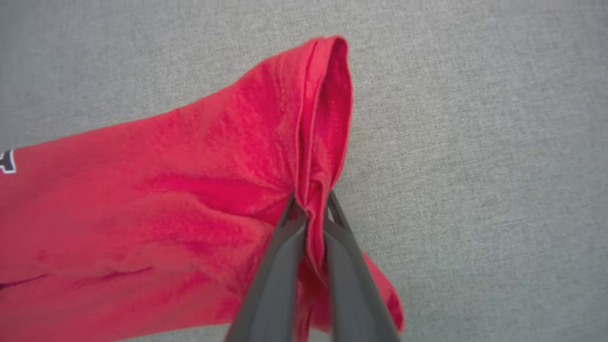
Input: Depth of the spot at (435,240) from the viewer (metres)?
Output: Approximately 0.128 metres
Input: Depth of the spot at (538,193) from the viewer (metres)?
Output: Approximately 0.126 metres
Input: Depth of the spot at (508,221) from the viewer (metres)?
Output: Approximately 0.126 metres
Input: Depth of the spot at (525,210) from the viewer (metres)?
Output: Approximately 0.126 metres
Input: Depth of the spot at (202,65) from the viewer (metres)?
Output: Approximately 0.151 metres
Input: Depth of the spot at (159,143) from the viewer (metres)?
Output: Approximately 0.141 metres
